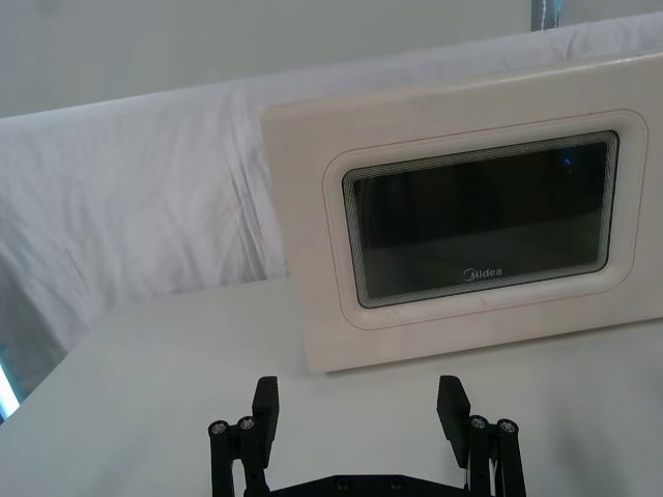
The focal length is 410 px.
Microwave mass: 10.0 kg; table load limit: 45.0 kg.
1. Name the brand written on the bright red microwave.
The microwave is off-white or beige, not red; it reads Midea.
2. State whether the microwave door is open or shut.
Shut.
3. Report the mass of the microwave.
The microwave has a mass of 10.0 kg.
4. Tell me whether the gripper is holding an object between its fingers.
No, there is nothing between the gripper's fingers.
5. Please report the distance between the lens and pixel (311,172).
about 31.2 cm
